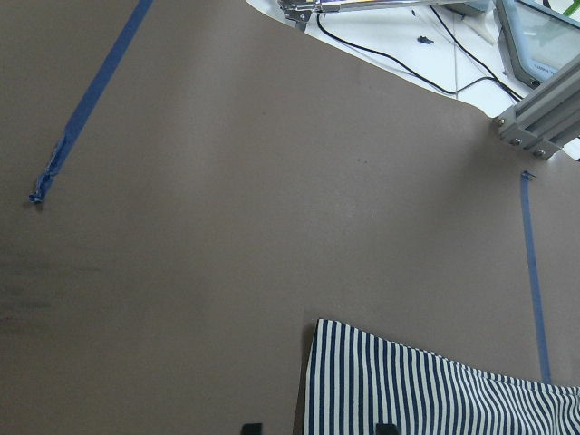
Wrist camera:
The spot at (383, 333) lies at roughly 30.6 cm from the camera.
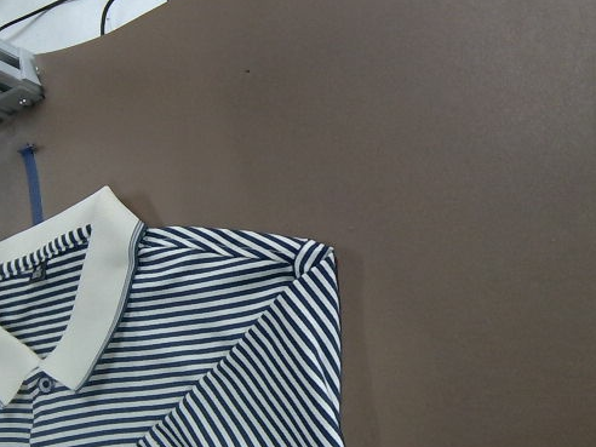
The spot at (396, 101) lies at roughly 32.1 cm from the camera.
